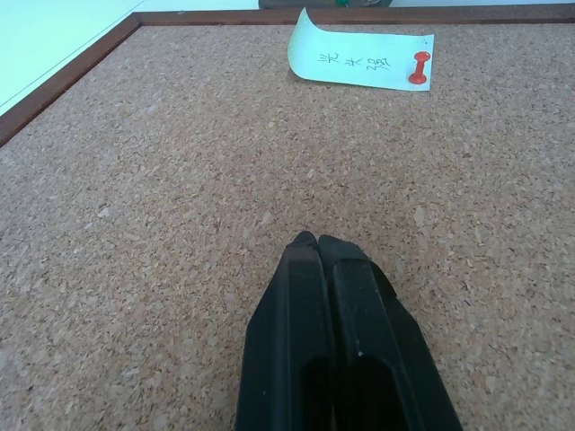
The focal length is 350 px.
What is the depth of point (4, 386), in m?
0.092
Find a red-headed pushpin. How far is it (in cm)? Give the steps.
Position in the image: (419, 67)
Edge pixels: (416, 83), (422, 52)
Size in pixels = sqrt((422 - 416)**2 + (83 - 52)**2) = 32 px
Actual size ~ 1.3 cm
Distance = focal length * actual size / size in pixels = 350 * 1.3 / 32 = 14.2 cm
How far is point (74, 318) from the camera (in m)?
0.103
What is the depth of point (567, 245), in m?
0.100
